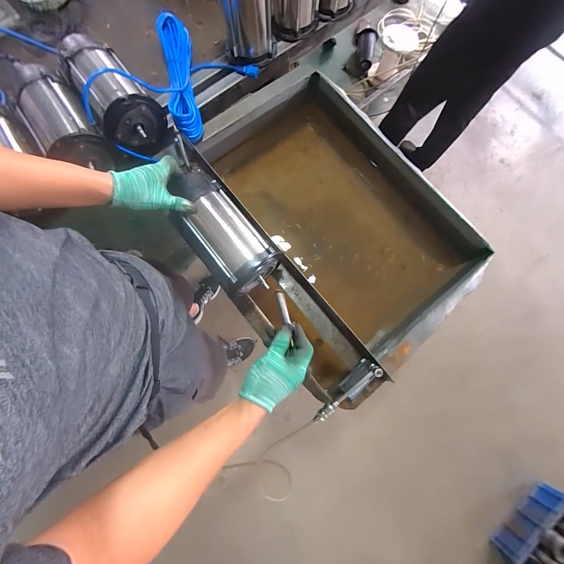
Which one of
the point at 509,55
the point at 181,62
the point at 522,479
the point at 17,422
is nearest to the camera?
the point at 17,422

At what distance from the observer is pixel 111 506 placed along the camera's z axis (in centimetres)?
29.6

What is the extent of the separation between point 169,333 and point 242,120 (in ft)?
1.95

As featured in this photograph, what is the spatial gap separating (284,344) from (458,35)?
1214 mm

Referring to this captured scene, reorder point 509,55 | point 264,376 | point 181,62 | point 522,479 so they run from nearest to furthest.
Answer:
point 264,376 < point 181,62 < point 509,55 < point 522,479

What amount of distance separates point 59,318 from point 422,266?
0.85m

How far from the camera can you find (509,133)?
4.963 ft

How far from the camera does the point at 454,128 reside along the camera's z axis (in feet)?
3.90

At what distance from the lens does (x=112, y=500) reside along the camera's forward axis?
30.1 cm

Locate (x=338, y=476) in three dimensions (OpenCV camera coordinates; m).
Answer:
(0.273, 0.942, 1.246)

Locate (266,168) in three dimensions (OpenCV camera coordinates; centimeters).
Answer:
(-5.2, -37.0, 82.3)

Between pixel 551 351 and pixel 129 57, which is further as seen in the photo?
pixel 551 351

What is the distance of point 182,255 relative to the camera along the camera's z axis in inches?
55.57

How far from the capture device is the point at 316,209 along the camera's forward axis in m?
0.81

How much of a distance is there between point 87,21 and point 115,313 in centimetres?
96.7

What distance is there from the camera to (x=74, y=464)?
27.9 cm

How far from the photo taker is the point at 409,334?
58.4 centimetres

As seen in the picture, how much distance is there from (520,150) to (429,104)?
908 mm

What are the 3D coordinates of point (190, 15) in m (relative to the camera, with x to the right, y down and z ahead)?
(-0.263, -0.762, 0.718)

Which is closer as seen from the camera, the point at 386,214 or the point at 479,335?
the point at 386,214

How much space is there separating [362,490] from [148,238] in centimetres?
166.0

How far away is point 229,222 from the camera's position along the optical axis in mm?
506

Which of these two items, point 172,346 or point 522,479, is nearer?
point 172,346
